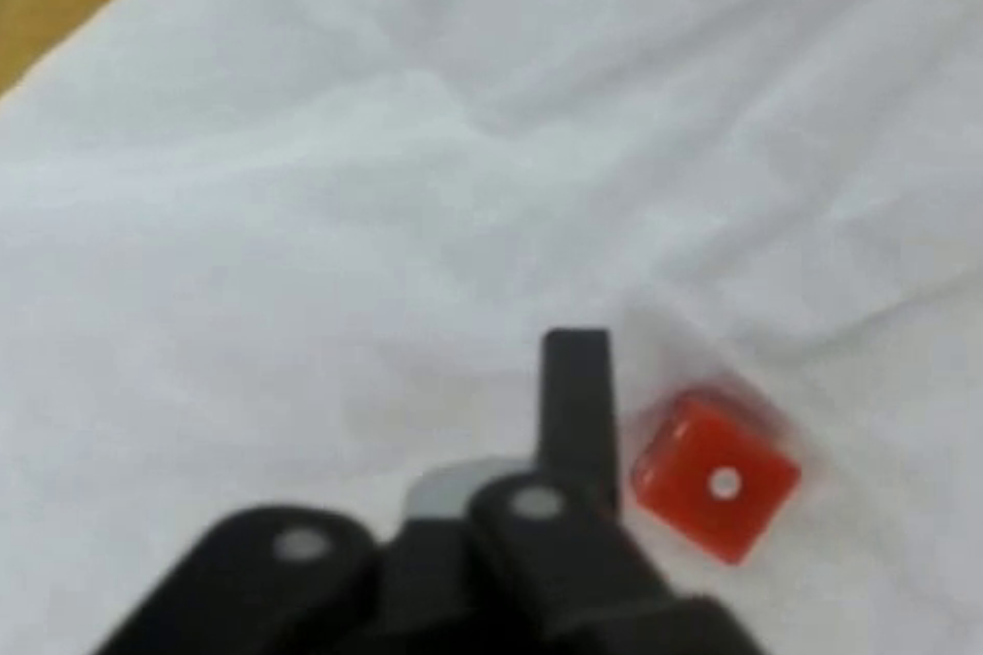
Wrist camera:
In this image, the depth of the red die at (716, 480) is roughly 18.7 cm.
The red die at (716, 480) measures 1.8 cm across.
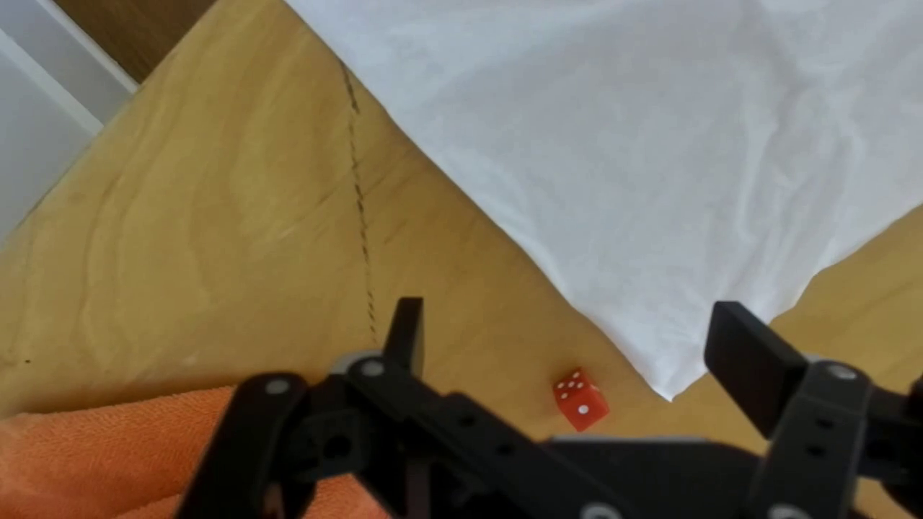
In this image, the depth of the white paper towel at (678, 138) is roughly 17.8 cm.
